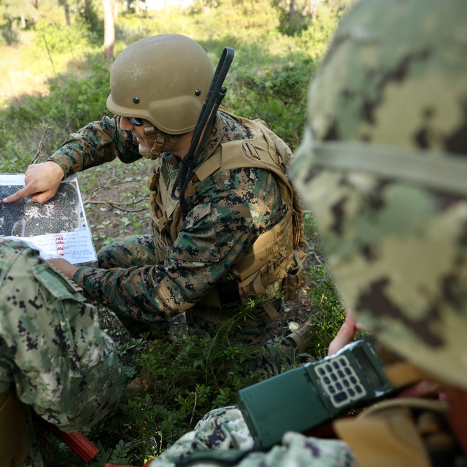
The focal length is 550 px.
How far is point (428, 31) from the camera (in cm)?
56.9
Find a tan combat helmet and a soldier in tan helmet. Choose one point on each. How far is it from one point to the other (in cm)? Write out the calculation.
Tan combat helmet: at (162, 82), depth ≈ 124.1 cm
Soldier in tan helmet: at (193, 225), depth ≈ 123.3 cm
Gap in the image plane ≈ 33.0 cm
Depth gap = 124.1 - 123.3 = 0.8 cm
Straight-line distance = √(gap in the image plane² + depth gap²) = √(33.0² + 0.8²) = 33.0 cm
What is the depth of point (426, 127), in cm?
56.6
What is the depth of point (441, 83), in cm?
56.1
